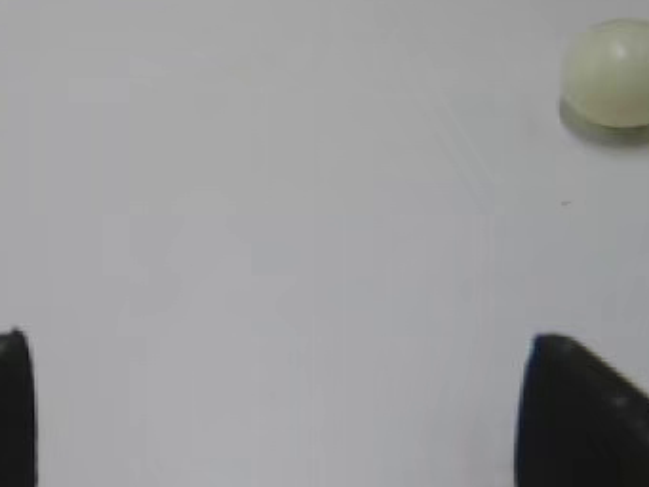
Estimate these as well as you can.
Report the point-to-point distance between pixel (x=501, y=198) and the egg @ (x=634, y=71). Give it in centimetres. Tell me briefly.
approx 7.5 centimeters
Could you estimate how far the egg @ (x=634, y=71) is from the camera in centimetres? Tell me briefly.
It's roughly 38.8 centimeters from the lens.
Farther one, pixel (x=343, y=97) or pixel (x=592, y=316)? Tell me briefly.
Pixel (x=343, y=97) is the farther one.
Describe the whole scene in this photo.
A plain, light grey or white surface fills most of the view and is nearly empty. A smooth, rounded, pale yellow-green object sits at the upper right, partly cut off by the edge of the frame. Two dark gripper fingers show at the bottom left and bottom right corners.
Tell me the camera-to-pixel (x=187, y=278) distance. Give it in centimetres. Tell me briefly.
Roughly 37.2 centimeters.
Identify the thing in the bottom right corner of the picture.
A black gripper finger
